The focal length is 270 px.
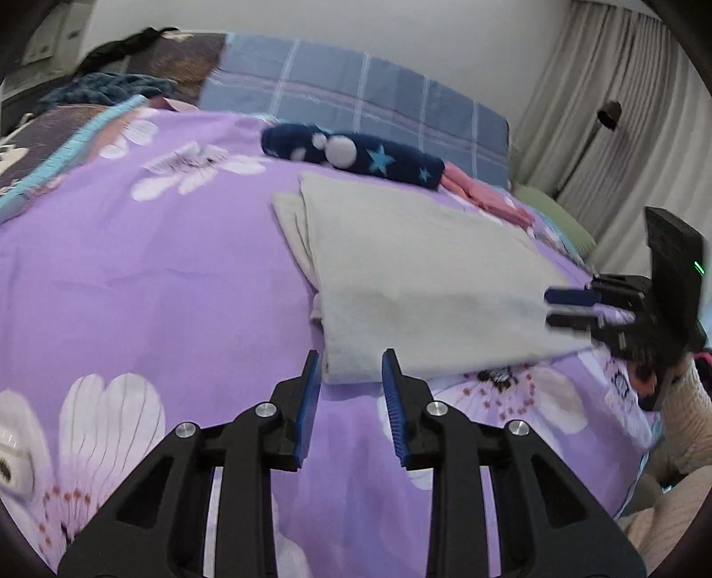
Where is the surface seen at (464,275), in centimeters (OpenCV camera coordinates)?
(11.3, -1.5, 26.7)

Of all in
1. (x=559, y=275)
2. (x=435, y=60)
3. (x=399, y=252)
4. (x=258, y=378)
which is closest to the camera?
(x=258, y=378)

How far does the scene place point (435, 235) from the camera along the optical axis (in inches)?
12.37

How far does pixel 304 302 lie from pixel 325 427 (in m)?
0.087

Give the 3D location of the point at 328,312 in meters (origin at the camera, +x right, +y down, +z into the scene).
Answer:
(-0.016, 0.014, 0.166)

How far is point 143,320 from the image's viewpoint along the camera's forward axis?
0.457ft

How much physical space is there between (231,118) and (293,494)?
71.4 cm

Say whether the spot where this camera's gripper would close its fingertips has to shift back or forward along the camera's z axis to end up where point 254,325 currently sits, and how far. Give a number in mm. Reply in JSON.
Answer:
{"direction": "forward", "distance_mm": 32}

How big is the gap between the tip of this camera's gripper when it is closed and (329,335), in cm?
2.8

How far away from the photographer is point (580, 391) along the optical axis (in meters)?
0.207

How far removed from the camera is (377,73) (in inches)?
34.68

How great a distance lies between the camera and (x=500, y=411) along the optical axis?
164 mm

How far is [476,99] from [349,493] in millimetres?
1757

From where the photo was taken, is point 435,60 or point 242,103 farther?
point 435,60

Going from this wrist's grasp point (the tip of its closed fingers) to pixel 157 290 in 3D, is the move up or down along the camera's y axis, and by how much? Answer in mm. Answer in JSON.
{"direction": "up", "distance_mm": 35}

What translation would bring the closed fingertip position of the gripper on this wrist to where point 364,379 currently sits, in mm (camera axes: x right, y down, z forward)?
(6, 15, 16)

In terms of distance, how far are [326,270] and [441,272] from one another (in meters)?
0.118

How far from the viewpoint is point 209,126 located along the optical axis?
470 mm

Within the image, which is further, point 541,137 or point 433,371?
point 541,137

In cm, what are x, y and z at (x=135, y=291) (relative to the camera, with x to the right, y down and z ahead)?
(-15.8, 0.1, 15.2)

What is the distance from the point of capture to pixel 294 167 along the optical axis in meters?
0.396

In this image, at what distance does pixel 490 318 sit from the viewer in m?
0.229

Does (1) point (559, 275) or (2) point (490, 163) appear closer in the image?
(1) point (559, 275)

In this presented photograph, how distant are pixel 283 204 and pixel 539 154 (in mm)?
1756

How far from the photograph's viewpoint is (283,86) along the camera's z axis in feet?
2.470

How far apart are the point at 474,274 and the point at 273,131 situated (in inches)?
16.67

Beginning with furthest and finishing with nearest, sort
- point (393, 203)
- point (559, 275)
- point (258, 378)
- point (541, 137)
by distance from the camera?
point (541, 137) > point (559, 275) > point (393, 203) > point (258, 378)
